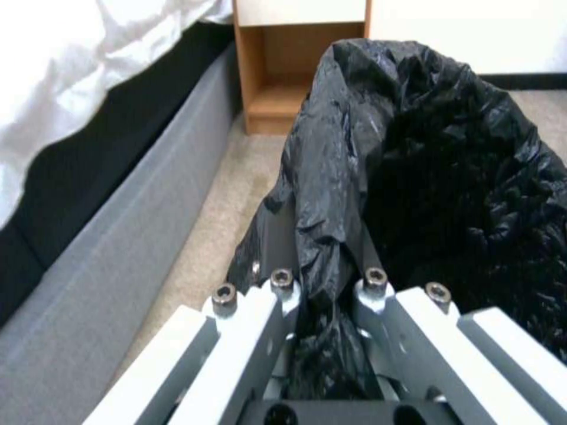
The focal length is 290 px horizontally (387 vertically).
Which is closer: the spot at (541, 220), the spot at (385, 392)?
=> Looking at the spot at (541, 220) and the spot at (385, 392), what sits nearer the lens is the spot at (385, 392).
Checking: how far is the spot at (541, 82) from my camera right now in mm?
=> From where the picture was taken, the spot at (541, 82) is about 1088 millimetres away.
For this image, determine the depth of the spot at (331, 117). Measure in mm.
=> The camera's distance to the spot at (331, 117) comes out to 123 millimetres.
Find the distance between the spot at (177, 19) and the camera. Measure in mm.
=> The range from the camera to the spot at (177, 19) is 587 millimetres.
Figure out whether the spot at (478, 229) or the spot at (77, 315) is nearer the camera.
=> Depth-wise, of the spot at (77, 315) and the spot at (478, 229), the nearer is the spot at (478, 229).
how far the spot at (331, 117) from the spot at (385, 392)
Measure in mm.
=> The actual distance between the spot at (331, 117) and the spot at (385, 392) is close to 81 millimetres.
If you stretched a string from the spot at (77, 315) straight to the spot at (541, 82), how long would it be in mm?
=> The actual distance between the spot at (77, 315) and the spot at (541, 82) is close to 1531 millimetres.
